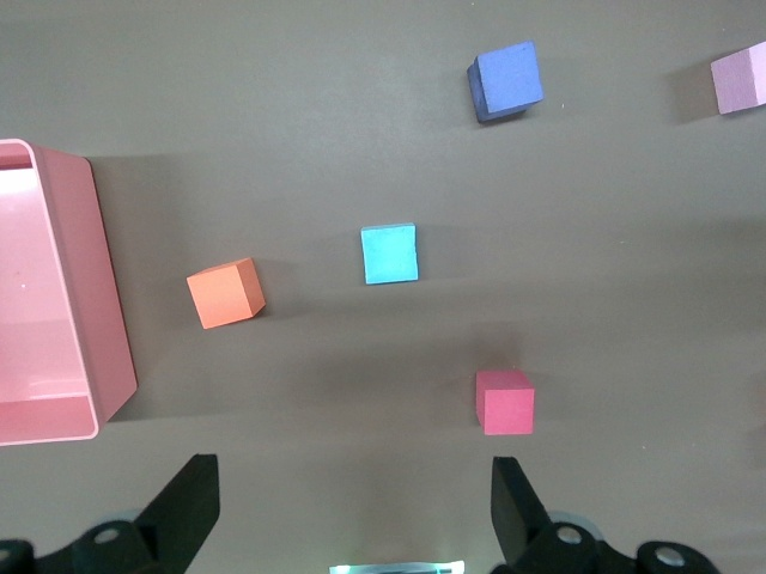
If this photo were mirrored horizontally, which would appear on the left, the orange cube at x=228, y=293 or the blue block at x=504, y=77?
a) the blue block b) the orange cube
a
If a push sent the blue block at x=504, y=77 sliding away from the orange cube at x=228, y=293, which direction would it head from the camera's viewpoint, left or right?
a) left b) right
b
